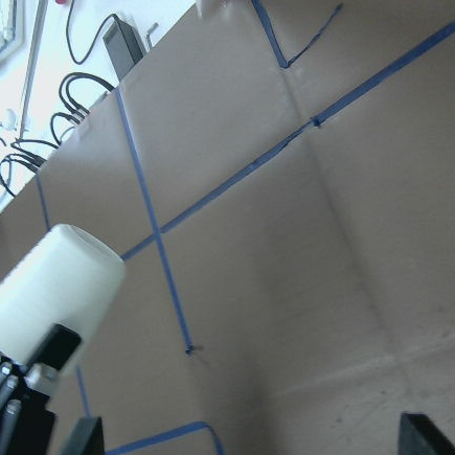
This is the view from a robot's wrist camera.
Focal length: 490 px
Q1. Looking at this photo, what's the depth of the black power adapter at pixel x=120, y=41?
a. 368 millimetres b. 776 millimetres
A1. b. 776 millimetres

